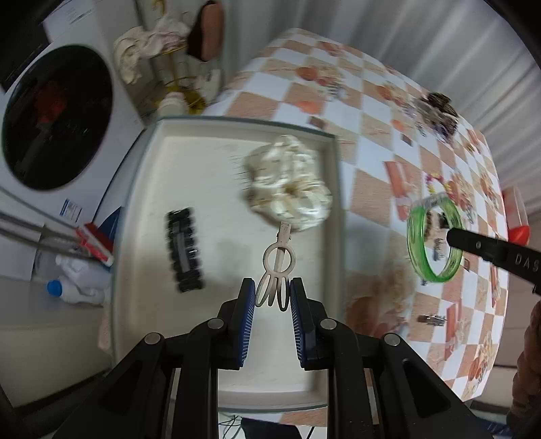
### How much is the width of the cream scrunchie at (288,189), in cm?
Close to 7.3 cm.

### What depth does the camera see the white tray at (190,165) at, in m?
I'd say 0.216 m.

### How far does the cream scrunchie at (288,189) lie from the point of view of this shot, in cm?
Approximately 19.3 cm.

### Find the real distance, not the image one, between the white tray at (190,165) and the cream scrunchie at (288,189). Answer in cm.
Straight line: 11.6 cm.

